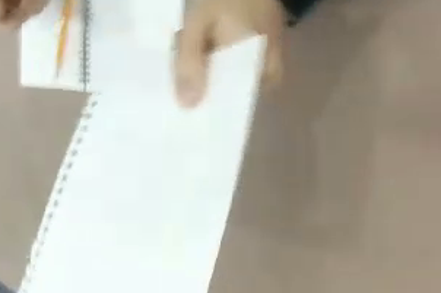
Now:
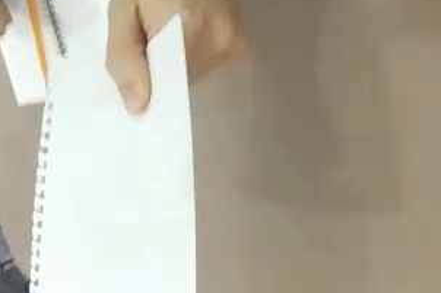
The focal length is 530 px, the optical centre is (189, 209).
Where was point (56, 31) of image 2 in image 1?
[85, 28]
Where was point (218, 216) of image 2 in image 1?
hidden
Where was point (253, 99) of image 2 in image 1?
[257, 132]
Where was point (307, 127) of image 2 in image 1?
[299, 165]
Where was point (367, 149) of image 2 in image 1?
[347, 193]
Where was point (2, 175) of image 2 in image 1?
out of view
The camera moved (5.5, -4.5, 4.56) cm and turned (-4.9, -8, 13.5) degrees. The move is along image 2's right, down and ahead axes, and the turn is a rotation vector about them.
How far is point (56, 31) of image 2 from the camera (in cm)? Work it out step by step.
Match in image 1: (85, 28)
Lens distortion: too large to triangulate
Depth by eye ≈ 57.4 cm
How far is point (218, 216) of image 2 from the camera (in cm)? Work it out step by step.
Match in image 1: hidden, so can't triangulate
Depth by eye ≈ 52.2 cm
